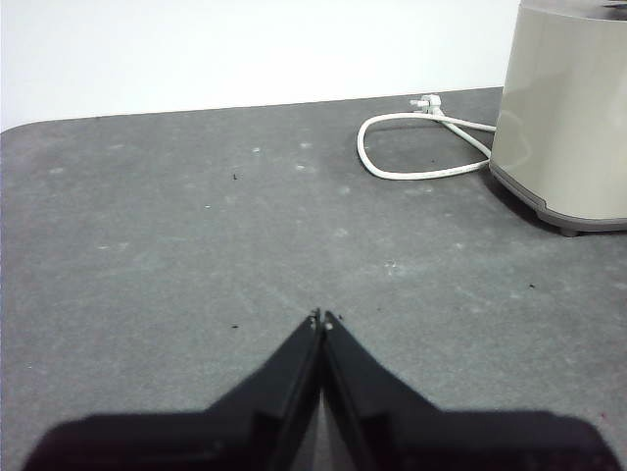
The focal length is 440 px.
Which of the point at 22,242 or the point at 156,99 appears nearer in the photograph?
the point at 22,242

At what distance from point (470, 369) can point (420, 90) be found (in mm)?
620

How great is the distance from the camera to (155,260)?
1.225ft

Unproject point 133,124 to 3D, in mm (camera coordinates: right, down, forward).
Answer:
(-284, -170, 677)

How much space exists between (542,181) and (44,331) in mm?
398

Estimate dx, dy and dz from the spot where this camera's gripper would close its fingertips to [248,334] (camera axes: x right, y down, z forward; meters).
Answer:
(-0.049, 0.039, 0.167)

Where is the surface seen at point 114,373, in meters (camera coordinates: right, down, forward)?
(-0.127, 0.084, 0.274)

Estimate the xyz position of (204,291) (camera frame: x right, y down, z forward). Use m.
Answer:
(-0.088, 0.042, 0.338)

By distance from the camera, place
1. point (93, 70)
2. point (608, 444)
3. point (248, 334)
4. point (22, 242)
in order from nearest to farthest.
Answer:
point (608, 444)
point (248, 334)
point (22, 242)
point (93, 70)

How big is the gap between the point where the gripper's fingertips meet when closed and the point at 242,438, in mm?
80

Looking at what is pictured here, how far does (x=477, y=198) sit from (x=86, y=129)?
0.564 meters

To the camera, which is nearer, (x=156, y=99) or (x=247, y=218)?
(x=247, y=218)

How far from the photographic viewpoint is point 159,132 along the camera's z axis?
644mm

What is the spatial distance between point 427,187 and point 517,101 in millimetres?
119

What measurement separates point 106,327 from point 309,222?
0.632 feet

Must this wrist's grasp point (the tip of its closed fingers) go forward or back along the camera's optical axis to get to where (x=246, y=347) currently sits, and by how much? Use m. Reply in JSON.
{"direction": "forward", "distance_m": 0.156}

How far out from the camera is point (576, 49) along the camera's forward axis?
32.0 centimetres

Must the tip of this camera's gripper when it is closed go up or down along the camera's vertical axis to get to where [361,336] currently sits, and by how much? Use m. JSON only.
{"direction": "down", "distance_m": 0.039}

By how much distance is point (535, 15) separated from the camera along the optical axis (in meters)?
0.359

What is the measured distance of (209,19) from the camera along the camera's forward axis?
2.190 feet

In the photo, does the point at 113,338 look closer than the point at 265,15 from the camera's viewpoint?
Yes

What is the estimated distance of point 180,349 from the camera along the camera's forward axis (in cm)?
28.9

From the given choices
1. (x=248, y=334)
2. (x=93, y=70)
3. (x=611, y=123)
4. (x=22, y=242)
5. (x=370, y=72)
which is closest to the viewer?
(x=248, y=334)

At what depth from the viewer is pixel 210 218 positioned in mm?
431

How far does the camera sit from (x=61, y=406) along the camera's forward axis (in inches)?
10.02

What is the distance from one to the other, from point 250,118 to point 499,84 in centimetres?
45.2

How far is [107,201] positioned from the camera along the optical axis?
46.6 cm
